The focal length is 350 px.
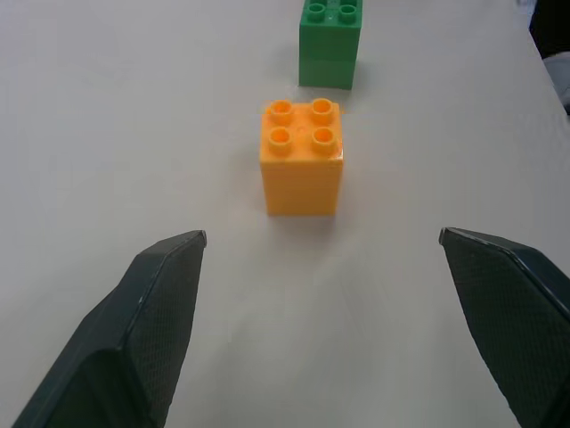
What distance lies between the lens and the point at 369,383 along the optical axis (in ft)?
0.369

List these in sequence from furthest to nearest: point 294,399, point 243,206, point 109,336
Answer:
point 243,206
point 294,399
point 109,336

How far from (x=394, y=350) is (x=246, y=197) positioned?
8.8 centimetres

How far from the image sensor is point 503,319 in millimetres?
73

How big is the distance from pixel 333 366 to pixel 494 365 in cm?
5.4

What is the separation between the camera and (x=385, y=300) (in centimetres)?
12.9

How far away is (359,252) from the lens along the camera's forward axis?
142 mm

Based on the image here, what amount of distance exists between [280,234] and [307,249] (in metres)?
0.014

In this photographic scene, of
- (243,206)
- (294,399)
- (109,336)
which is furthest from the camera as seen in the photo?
(243,206)

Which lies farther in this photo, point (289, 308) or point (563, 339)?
point (289, 308)

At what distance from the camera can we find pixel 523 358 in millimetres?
67

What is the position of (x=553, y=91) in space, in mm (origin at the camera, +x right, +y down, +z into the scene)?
(152, -70, 196)

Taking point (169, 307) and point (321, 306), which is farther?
point (321, 306)

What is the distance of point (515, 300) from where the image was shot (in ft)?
0.227

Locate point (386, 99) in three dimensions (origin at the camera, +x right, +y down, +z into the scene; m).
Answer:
(0.056, -0.064, 0.194)

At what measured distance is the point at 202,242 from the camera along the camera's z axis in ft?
0.326

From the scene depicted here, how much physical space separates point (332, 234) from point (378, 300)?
3.3 centimetres

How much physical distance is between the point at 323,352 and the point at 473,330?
52mm

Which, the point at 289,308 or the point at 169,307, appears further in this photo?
the point at 289,308

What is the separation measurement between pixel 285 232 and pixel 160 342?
0.088m

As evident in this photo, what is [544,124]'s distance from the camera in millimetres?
180

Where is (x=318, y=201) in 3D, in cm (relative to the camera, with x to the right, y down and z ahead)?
(1.4, -0.6, 14.6)

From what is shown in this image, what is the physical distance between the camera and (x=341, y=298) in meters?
0.131
